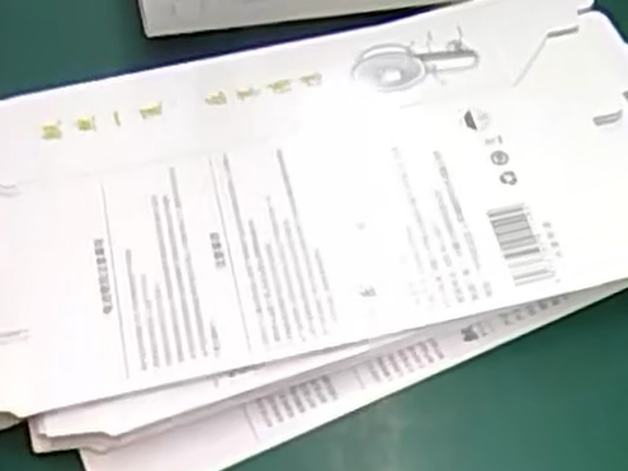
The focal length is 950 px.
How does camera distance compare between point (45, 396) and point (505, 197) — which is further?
point (505, 197)

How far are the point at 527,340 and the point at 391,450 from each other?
0.216 ft

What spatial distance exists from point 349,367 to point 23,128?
6.15 inches

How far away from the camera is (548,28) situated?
0.390 metres

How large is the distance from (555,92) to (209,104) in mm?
135

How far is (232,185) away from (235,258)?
3.1cm

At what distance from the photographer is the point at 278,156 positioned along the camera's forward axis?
0.367 metres

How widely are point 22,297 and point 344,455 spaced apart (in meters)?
0.122

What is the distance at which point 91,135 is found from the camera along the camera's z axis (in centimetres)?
36.5

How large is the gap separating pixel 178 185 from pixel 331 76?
79 millimetres

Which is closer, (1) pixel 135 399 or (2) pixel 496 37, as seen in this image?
(1) pixel 135 399

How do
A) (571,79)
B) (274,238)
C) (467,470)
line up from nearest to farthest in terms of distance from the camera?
(467,470) → (274,238) → (571,79)

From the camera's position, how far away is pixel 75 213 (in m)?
0.342

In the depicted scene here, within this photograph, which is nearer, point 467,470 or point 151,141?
point 467,470

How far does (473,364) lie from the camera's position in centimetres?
32.9

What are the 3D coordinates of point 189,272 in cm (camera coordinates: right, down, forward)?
(-4.3, 1.3, 33.0)

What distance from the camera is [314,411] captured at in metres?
0.324

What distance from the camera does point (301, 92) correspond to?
37.5cm

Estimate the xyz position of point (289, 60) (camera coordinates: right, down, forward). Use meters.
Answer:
(-0.009, -0.070, 0.384)

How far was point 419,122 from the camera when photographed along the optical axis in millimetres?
365

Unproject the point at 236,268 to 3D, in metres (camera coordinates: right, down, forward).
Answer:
(-0.027, 0.012, 0.335)

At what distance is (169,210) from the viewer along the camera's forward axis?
34.6cm

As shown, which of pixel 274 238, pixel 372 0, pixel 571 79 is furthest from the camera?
pixel 372 0
